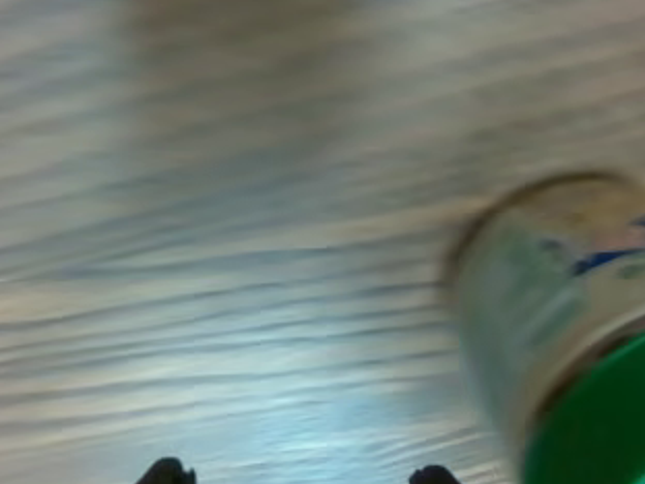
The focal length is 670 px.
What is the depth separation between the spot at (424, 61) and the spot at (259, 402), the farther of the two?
3.5cm.
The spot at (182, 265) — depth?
16.2cm.
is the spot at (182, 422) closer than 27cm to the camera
Yes.
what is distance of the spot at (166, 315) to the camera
16.8cm.
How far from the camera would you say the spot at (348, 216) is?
16.1cm.
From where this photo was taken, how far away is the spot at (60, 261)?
15.9cm.
